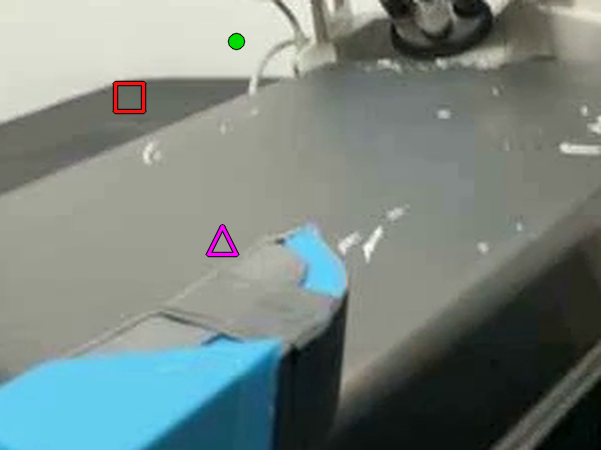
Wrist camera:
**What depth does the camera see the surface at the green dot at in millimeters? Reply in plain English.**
I'd estimate 1266 mm.

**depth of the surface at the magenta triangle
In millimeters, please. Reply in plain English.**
Maybe 333 mm.

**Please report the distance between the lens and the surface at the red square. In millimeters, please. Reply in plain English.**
Around 1271 mm.

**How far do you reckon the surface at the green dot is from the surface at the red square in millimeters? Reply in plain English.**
Close to 174 mm.

